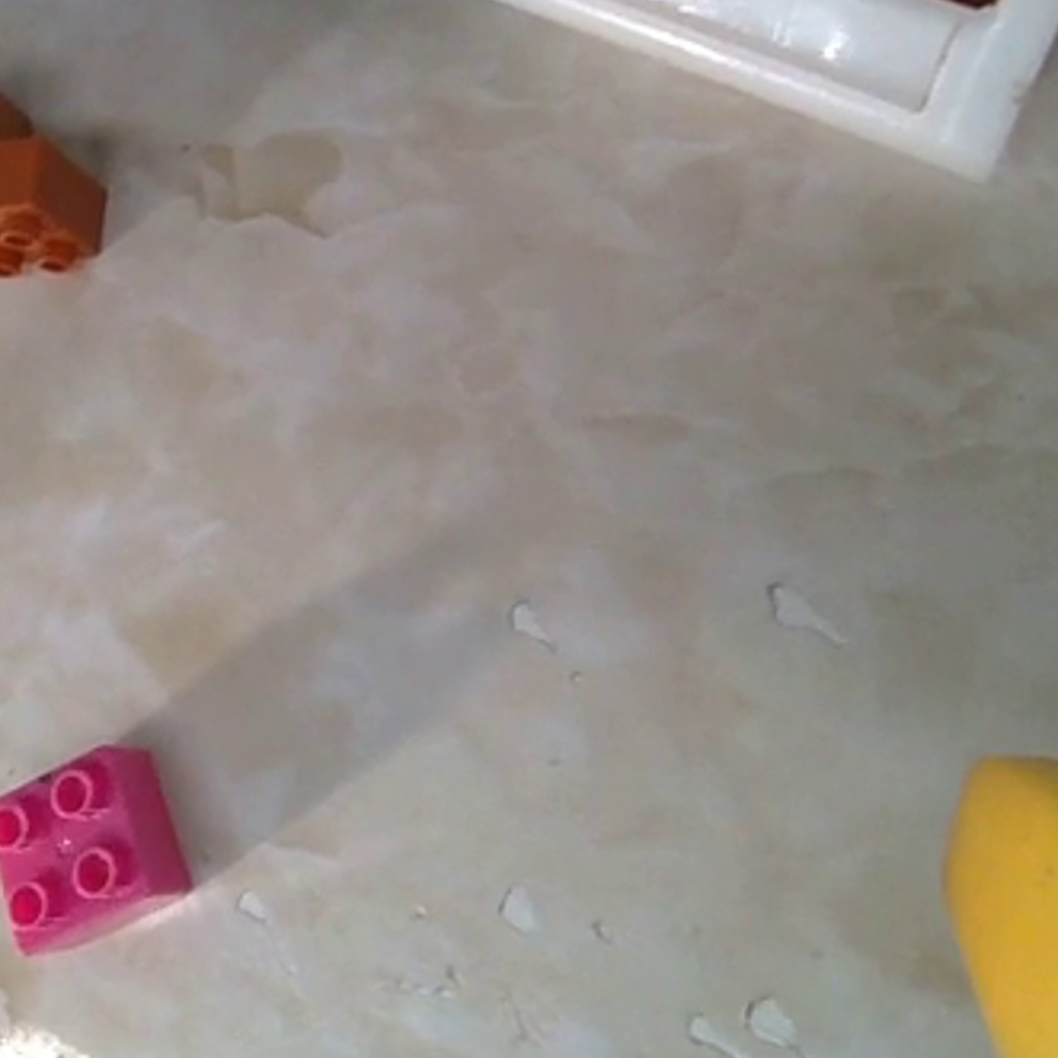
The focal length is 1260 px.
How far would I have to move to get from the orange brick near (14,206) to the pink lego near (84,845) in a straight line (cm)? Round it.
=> 15 cm
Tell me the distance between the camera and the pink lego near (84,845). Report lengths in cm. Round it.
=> 25 cm
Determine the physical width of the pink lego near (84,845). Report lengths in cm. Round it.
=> 4 cm
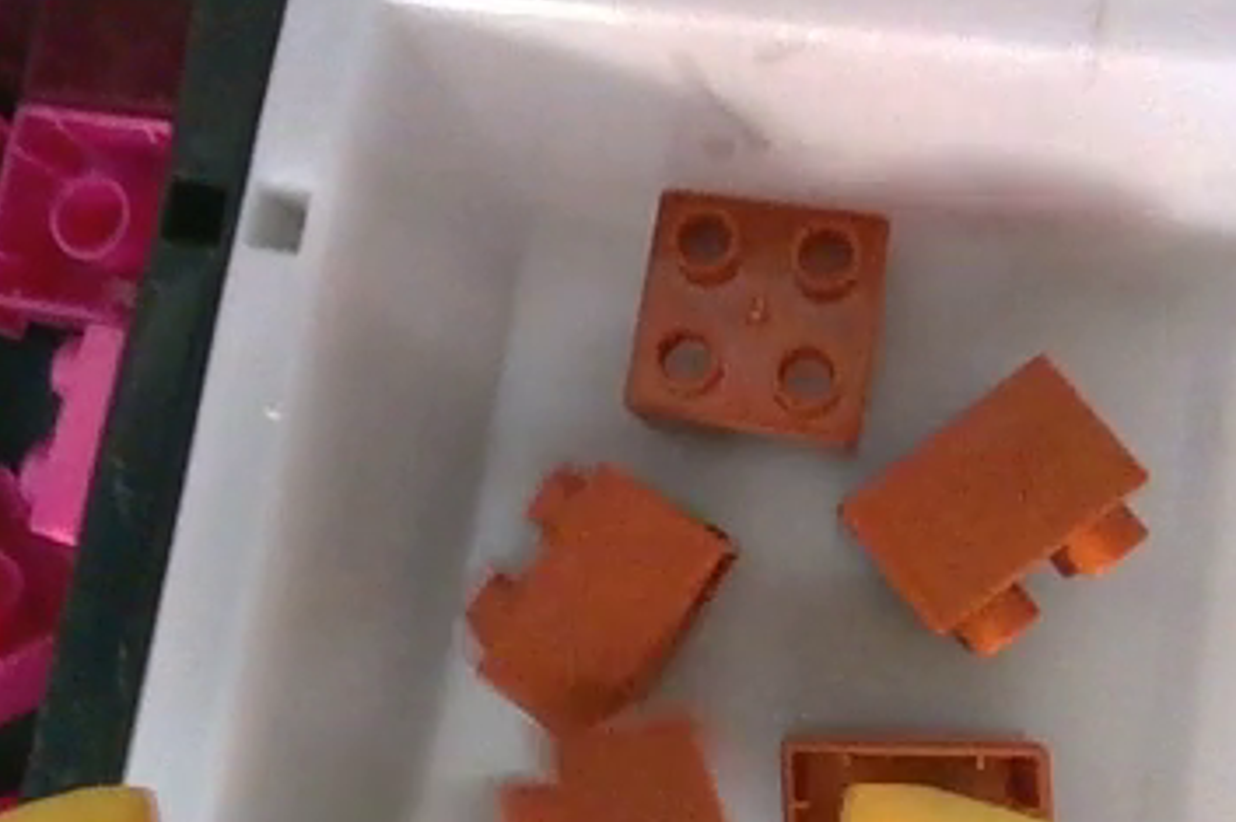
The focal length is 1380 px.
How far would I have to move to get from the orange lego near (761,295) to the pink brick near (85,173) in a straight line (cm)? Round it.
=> 10 cm
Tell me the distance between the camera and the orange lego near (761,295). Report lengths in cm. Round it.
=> 18 cm
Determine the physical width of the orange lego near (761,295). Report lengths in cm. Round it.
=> 3 cm
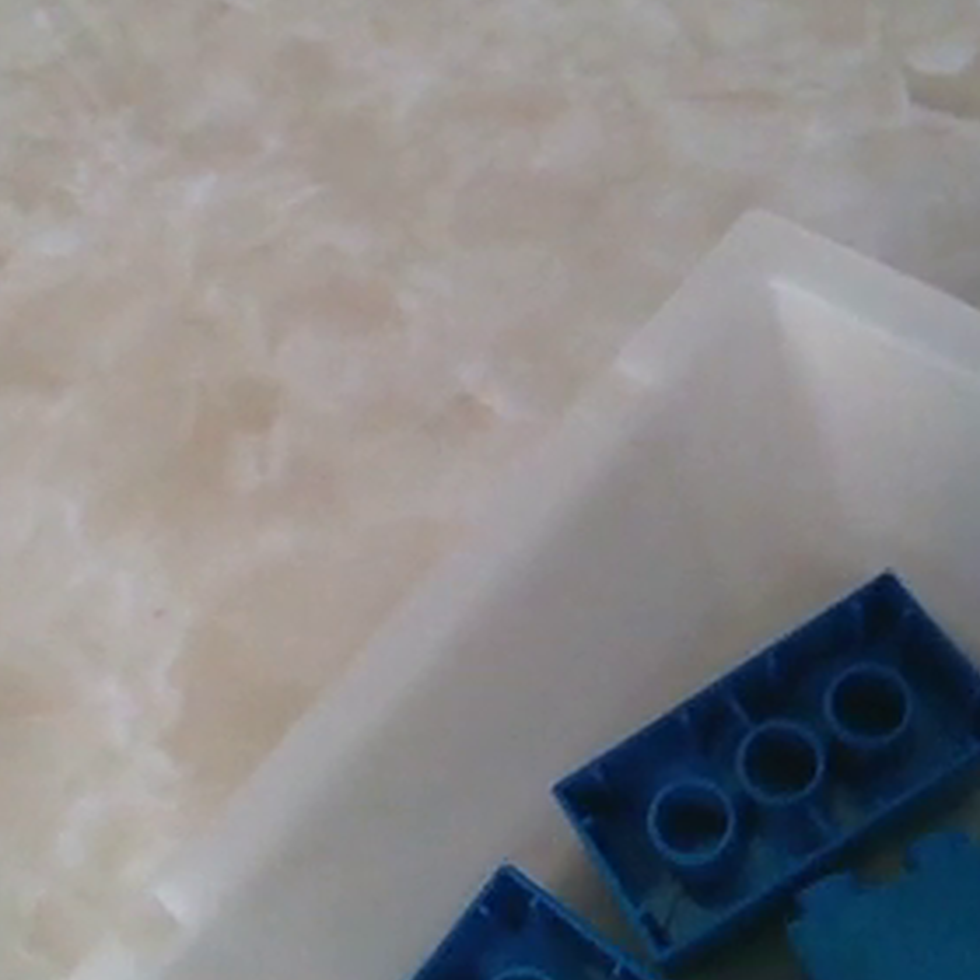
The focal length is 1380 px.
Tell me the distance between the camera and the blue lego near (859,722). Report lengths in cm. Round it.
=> 21 cm
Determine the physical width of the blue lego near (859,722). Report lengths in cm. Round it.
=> 3 cm
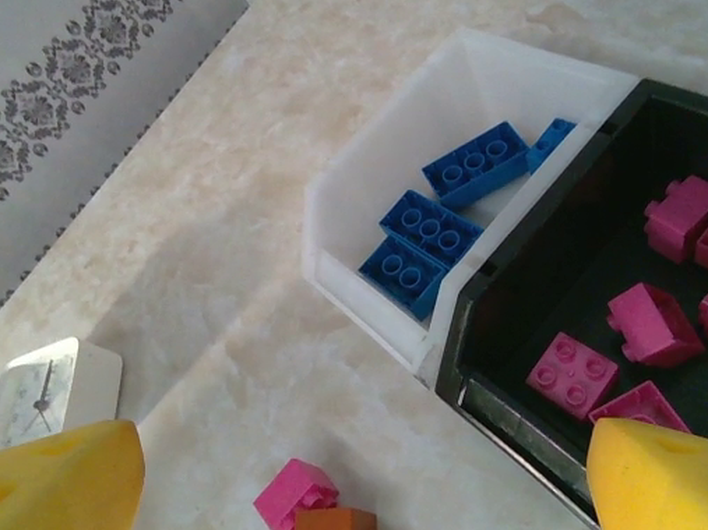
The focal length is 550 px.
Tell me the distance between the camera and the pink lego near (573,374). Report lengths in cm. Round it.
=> 26 cm
